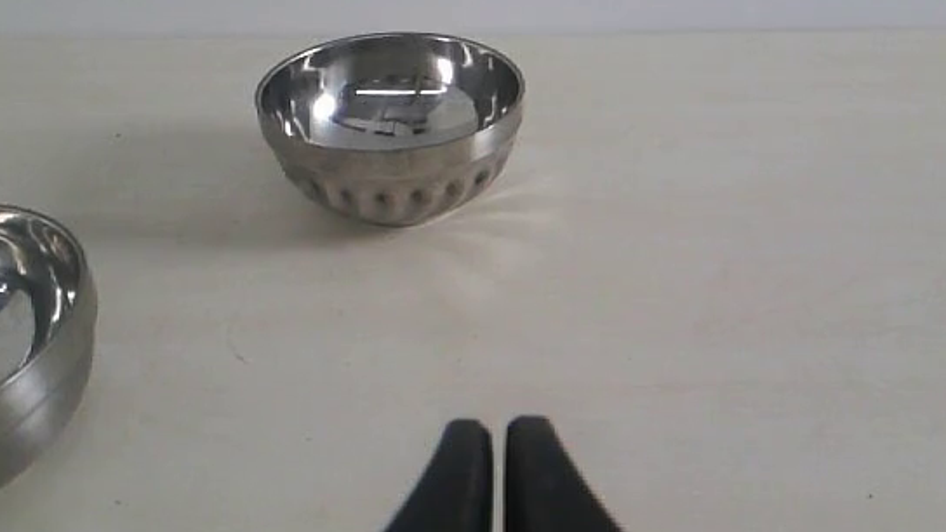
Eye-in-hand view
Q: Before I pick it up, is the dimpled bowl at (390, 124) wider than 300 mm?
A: No
